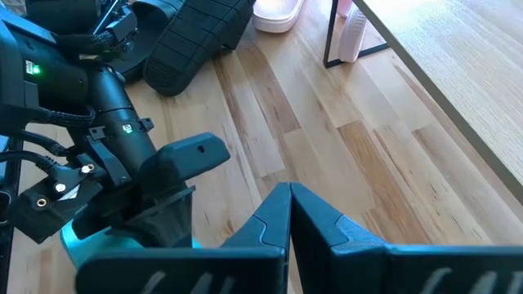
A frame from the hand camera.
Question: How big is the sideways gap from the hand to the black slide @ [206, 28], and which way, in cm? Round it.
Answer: The lateral move that lines the hand up with the black slide @ [206, 28] is 11 centimetres to the left.

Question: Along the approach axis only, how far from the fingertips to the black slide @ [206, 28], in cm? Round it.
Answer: Along the gripper's pointing direction, the black slide @ [206, 28] lies ahead of the fingertips by 36 centimetres.

